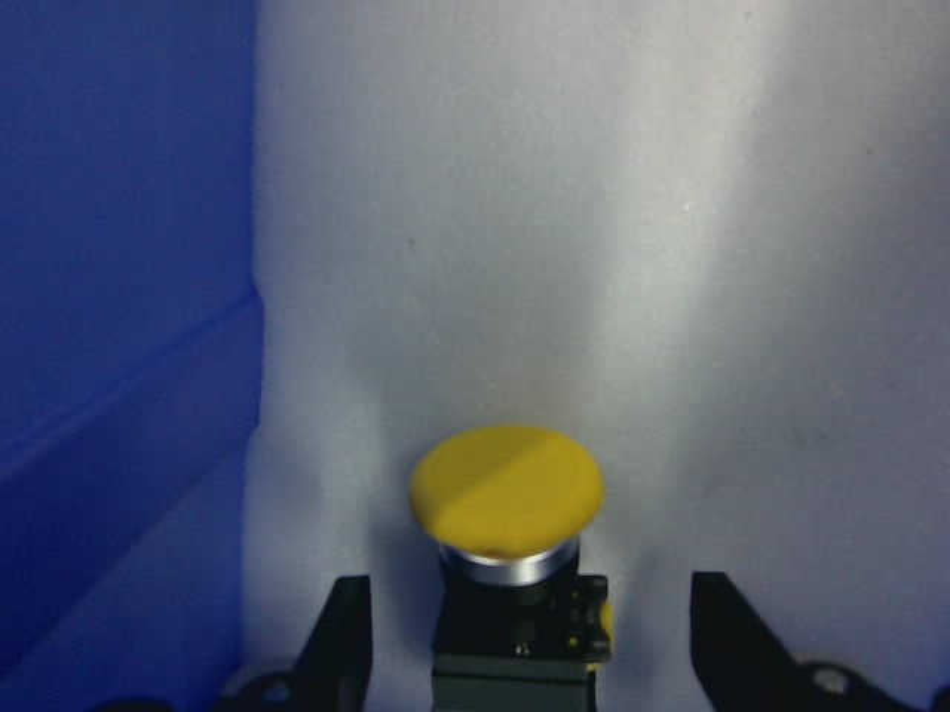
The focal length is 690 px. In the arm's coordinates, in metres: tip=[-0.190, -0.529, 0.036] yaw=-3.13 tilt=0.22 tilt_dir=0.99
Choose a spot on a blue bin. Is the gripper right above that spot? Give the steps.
Blue bin: pixel (129, 315)
Where the gripper would land: (528, 604)
Error right in the image ≈ -0.058 m
Error up in the image ≈ 0.079 m
Image right, in the arm's axes = (cos(yaw), sin(yaw)) = (cos(-3.13), sin(-3.13)) = (-1.000, -0.012)
Image up, in the arm's axes = (-sin(yaw), cos(yaw)) = (0.012, -1.000)
Move = error right × image right + error up × image up = -0.058 × (-1.000, -0.012) + 0.079 × (0.012, -1.000) = (0.059, -0.078) m
New position = tip + move = (-0.190, -0.529) + (0.059, -0.078) = (-0.131, -0.607) m
Distance to move = √(0.059² + (-0.078)²) = 0.098 m
Lined up (within 0.02 m)? 0.098 ≥ 0.02, so no
